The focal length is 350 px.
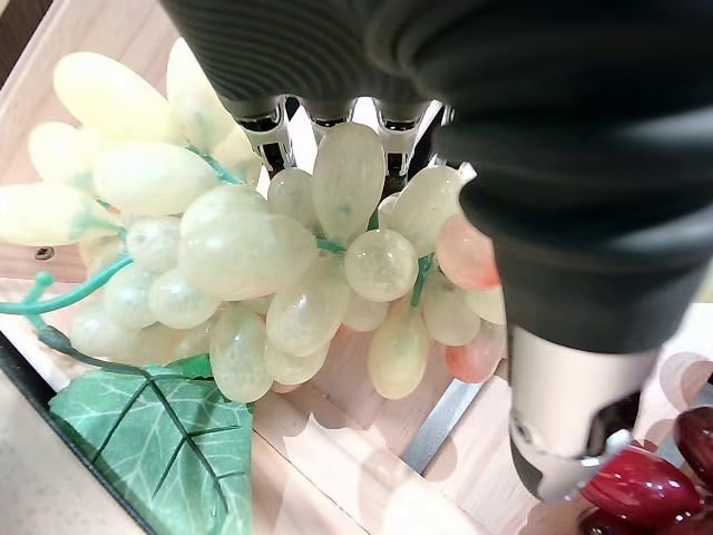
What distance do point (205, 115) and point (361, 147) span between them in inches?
2.15

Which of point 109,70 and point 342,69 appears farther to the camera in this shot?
point 109,70

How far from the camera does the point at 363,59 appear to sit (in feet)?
0.214

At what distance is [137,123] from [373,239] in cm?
8.7

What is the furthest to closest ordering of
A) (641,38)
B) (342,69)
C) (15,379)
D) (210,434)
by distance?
(210,434) → (15,379) → (342,69) → (641,38)

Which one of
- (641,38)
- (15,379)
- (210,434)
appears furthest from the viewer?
(210,434)

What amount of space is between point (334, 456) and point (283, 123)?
4.90 inches

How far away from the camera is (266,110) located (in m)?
0.098

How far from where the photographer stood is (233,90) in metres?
0.085

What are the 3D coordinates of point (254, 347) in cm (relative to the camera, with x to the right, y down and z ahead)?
(-3.5, 1.9, 11.0)

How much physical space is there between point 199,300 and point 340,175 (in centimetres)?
5.3

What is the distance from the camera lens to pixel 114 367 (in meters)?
0.123

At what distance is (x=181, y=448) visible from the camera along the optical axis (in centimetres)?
12.7

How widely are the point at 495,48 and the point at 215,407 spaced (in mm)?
145

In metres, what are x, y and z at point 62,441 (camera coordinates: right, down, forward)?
(-0.079, 0.040, 0.091)

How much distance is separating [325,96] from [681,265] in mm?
72

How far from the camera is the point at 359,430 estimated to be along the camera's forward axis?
15.4 cm

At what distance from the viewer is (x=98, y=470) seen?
94 millimetres

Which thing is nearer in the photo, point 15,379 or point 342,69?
point 342,69

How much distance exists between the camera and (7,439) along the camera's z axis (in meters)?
0.084

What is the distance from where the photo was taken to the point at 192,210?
8.9 centimetres

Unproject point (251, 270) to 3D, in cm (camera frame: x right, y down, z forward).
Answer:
(-2.9, -0.5, 8.7)

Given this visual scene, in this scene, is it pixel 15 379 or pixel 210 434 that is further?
pixel 210 434
